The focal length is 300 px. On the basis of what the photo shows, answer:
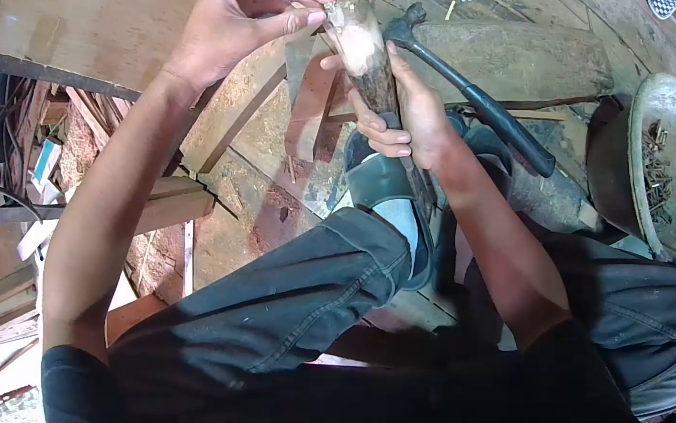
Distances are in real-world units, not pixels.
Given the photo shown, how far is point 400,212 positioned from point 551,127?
32.9cm

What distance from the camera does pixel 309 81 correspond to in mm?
407

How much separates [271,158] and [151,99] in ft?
1.217

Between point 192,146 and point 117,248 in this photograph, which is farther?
point 192,146

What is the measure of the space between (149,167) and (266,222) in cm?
36.8

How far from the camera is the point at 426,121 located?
247 millimetres

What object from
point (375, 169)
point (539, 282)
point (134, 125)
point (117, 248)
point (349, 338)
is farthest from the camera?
point (349, 338)

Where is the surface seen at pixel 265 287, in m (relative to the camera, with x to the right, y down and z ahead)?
(-0.075, 0.079, 0.294)

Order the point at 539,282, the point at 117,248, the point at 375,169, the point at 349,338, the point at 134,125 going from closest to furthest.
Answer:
the point at 134,125 → the point at 117,248 → the point at 539,282 → the point at 375,169 → the point at 349,338

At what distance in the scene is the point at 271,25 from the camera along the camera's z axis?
0.183m

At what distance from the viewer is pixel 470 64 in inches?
14.26

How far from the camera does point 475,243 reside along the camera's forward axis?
0.282 meters

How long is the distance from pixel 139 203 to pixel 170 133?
2.48 inches

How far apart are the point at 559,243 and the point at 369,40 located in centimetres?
33.7

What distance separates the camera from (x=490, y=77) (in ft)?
1.175

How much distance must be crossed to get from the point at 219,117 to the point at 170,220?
0.722 ft

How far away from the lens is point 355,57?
0.226 metres

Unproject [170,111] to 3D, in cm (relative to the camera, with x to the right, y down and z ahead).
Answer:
(-12.9, -7.6, 19.1)

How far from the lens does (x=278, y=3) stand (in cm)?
21.4

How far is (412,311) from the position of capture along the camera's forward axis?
513 mm

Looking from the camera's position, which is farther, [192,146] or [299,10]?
[192,146]

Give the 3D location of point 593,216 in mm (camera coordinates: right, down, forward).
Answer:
(467, 13, 388)
